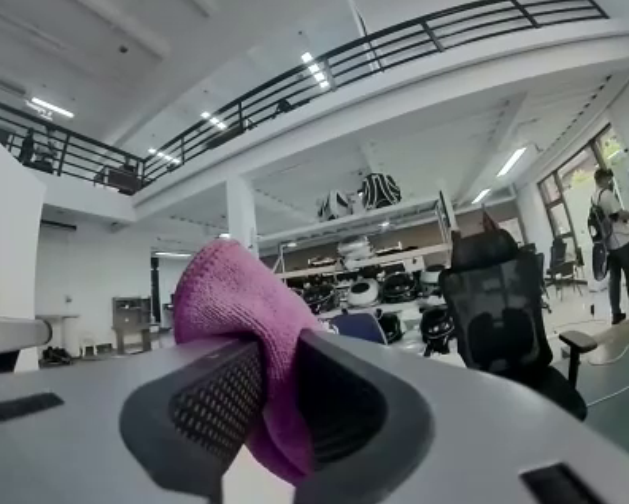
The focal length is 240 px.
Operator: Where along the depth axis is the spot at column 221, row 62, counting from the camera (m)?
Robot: 3.147 meters
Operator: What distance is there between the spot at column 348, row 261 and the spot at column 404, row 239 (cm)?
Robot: 499.8 centimeters
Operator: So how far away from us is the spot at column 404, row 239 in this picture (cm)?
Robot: 658.0 centimeters
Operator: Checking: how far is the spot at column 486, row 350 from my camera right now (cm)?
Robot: 105.2 centimeters
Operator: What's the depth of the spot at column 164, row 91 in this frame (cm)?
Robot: 375.4 centimeters
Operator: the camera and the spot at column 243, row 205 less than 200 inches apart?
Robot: yes
